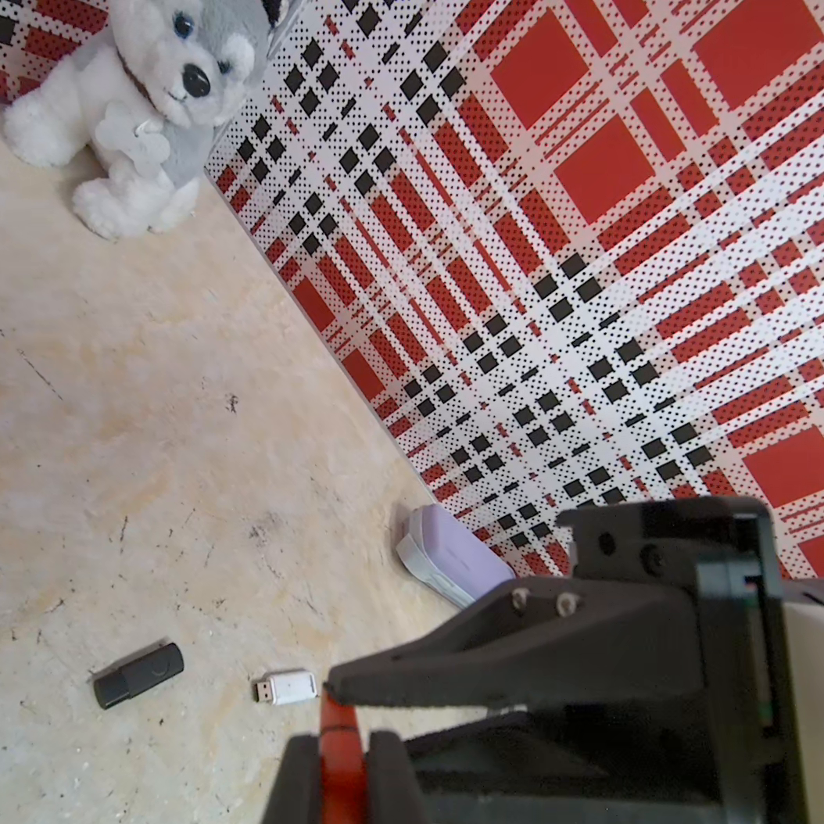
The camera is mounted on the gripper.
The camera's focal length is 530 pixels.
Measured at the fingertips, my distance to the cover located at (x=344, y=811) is 14 millimetres.
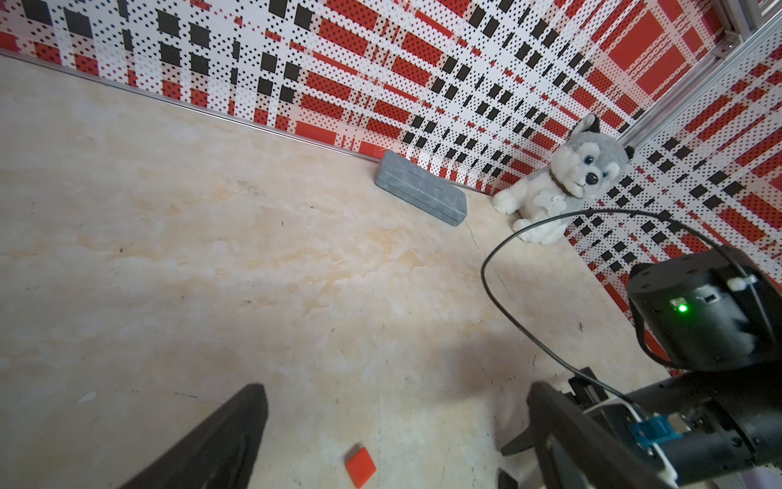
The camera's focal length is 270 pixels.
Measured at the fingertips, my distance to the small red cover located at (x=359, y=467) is 149 millimetres.
